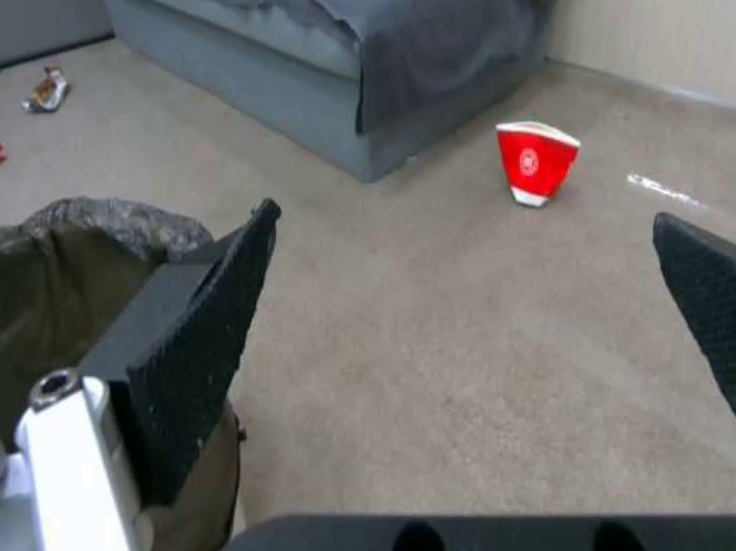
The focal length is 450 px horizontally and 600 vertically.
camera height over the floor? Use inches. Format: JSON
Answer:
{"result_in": 17.3}
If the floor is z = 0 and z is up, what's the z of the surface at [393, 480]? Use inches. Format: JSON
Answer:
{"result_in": 0.0}
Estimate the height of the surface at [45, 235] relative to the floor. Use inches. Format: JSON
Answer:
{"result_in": 9.6}
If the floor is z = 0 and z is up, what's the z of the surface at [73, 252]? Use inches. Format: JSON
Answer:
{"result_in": 9.0}
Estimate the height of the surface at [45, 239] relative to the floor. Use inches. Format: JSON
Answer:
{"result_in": 9.5}
